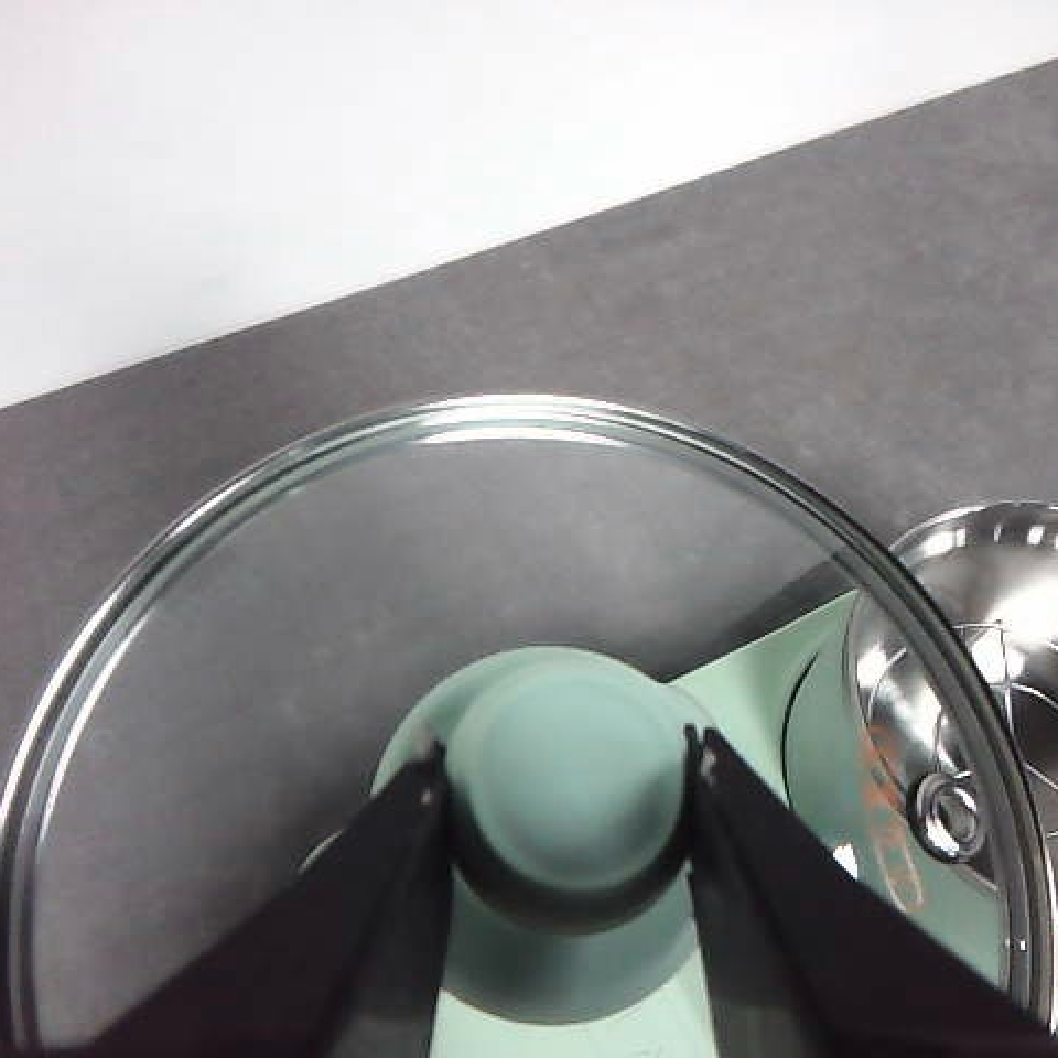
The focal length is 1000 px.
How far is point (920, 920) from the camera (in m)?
0.328
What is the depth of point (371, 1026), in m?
0.089
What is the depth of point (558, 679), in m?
0.117
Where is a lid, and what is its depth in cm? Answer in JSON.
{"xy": [349, 607], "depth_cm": 45.3}
